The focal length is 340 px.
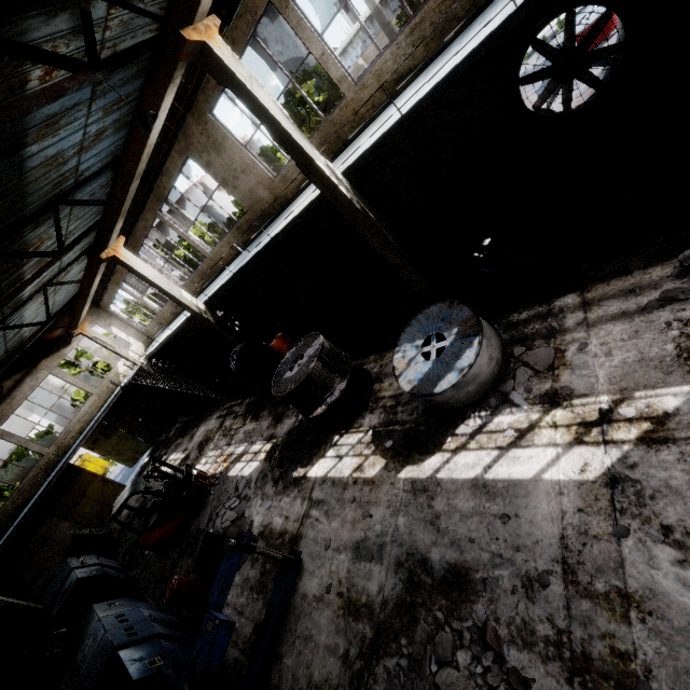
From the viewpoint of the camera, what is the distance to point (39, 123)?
26.1 feet

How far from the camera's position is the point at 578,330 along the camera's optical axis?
5980 mm

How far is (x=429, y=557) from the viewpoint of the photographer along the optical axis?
5.51 metres

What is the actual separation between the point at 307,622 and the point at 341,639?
3.12 feet

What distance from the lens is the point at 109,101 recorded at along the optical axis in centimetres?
974

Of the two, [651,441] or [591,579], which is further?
[651,441]

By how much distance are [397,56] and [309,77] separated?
19.7 m

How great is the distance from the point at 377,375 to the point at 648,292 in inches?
231

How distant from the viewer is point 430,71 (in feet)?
25.1

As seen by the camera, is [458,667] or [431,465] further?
[431,465]

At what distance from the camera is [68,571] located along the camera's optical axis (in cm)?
1339

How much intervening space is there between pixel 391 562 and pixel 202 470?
10.3 meters

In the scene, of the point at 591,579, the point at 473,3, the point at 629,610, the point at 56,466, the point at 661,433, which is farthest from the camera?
the point at 56,466

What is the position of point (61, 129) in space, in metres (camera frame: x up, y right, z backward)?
(5.51, -7.25, -8.84)

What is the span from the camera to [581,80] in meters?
7.65

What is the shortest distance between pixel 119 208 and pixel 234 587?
1137cm

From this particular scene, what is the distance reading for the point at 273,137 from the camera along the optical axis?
7.57m

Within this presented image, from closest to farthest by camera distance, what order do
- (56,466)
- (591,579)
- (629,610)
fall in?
(629,610), (591,579), (56,466)

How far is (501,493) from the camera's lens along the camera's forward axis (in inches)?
209

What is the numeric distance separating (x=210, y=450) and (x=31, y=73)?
522 inches

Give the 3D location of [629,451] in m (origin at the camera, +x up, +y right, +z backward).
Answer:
(-1.37, 3.67, -4.46)

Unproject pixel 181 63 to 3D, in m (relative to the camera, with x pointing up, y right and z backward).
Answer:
(5.79, -3.35, -7.08)

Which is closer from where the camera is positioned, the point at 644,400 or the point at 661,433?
the point at 661,433
